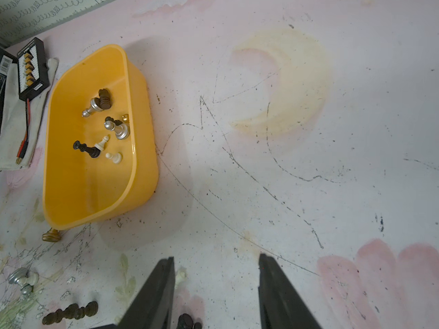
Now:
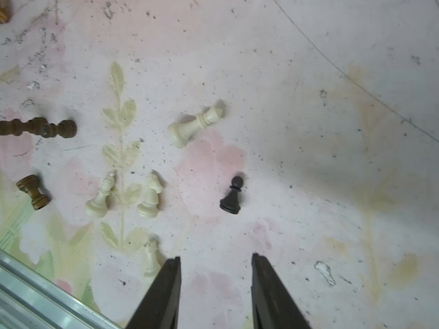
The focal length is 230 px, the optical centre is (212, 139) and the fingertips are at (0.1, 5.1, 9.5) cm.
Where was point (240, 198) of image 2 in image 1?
out of view
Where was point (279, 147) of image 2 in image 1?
[221, 290]
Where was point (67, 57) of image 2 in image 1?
[94, 256]
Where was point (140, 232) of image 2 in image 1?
out of view
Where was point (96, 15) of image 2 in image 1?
[112, 227]
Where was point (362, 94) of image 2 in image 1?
[254, 246]
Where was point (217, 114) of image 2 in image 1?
[182, 276]
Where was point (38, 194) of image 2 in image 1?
out of view
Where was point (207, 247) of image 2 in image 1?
out of view
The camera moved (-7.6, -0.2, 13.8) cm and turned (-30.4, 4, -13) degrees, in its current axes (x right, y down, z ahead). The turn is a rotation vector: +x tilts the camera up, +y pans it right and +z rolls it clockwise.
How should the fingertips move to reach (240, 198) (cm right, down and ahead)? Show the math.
Match in image 1: out of view, so can't triangulate
Depth ≈ 17.4 cm
Right of the camera ≈ 2.2 cm
Down from the camera ≈ 4.2 cm
Offset = (right, down, depth) − fingertips = (2.2, 4.2, 17.4) − (0.1, 5.1, 9.5) = (2.1, -0.9, 7.9) cm
Between the fingers? no
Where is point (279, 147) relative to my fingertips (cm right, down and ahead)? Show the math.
Match in image 1: (221, 290)
Lens distortion: small
With the camera's turn undone = (221, 290) rotated by (30.4, -4, 13) degrees = (188, 148)
Shift in x = 188 − 279 = -91 px
Pixels from centre = 188 − 212 = -24 px
Depth = (focal length × move right − pixels from centre × move ahead) / shift = (230 × (-7.6) − (-24) × 13.8) / (-91) = (-1748 − (-331.2)) / (-91) = -1416.8 / (-91) = 15.6 cm
Right of the camera = (x − centre x) × depth / focal length = (279 − 212) × 15.6 / 230 = 4.5 cm
Down from the camera = (y − centre y) × depth / focal length = (147 − 139) × 15.6 / 230 = 0.5 cm
Offset = (right, down, depth) − fingertips = (4.5, 0.5, 15.6) − (0.1, 5.1, 9.5) = (4.4, -4.6, 6.1) cm
Between the fingers? no
